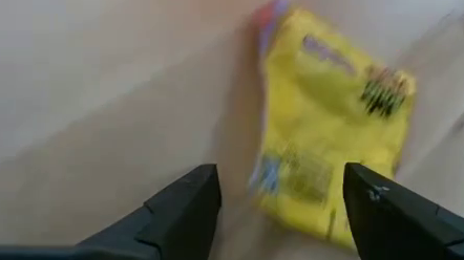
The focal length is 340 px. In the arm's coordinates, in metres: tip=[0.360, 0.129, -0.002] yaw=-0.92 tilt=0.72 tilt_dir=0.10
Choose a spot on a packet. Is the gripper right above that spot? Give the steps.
Packet: at (332, 148)
Going straight down, the gripper lands at: (282, 180)
Error right in the image ≈ 0.021 m
Error up in the image ≈ 0.013 m
Image right, in the arm's axes = (cos(yaw), sin(yaw)) = (cos(-0.92), sin(-0.92)) = (0.606, -0.796)
Image up, in the arm's axes = (-sin(yaw), cos(yaw)) = (0.796, 0.606)
Move = error right × image right + error up × image up = 0.021 × (0.606, -0.796) + 0.013 × (0.796, 0.606) = (0.023, -0.009) m
New position = tip + move = (0.360, 0.129) + (0.023, -0.009) = (0.383, 0.120) m
Distance to move = √(0.023² + (-0.009)²) = 0.025 m
Lined up (within 0.02 m)? 0.025 ≥ 0.02, so no
